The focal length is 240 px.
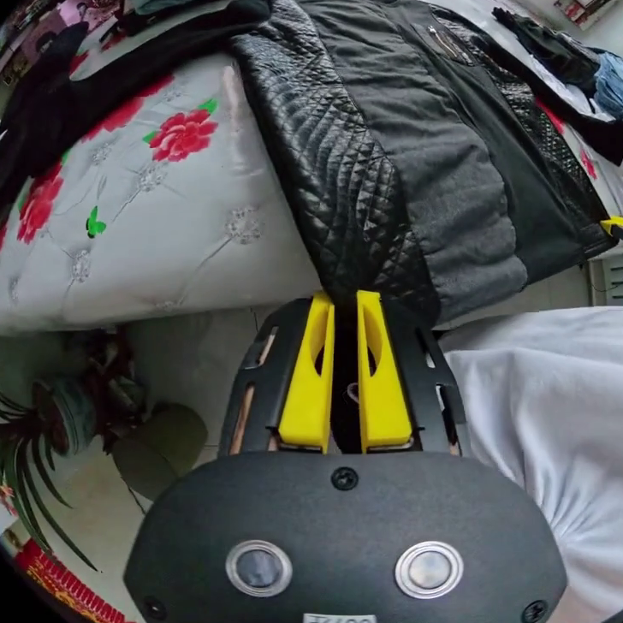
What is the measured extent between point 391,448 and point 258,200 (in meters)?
0.206

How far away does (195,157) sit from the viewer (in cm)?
19.6

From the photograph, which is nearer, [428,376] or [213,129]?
[428,376]

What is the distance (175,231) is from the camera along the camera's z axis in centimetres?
19.3

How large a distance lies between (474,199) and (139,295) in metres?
0.349

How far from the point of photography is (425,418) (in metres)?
0.063

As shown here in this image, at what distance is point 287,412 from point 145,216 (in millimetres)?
227

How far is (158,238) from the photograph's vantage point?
7.57 inches

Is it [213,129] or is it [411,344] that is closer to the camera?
[411,344]

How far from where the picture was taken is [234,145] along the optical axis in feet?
0.654

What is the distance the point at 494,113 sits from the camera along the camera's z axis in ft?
0.652

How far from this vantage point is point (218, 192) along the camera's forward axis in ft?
0.645

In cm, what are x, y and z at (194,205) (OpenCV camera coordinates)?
(-11.0, -9.2, 19.5)

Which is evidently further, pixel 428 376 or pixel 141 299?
pixel 141 299

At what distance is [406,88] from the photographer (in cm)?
19.1

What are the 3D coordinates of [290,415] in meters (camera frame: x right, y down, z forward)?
(-0.007, 0.031, 0.070)

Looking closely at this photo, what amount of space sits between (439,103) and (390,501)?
355 mm

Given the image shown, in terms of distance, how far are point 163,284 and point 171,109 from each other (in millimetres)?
211

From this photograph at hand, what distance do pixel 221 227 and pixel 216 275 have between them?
1.64 inches

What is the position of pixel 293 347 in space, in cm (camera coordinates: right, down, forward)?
(-0.7, 1.3, 9.0)

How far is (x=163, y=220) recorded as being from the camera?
0.192 metres
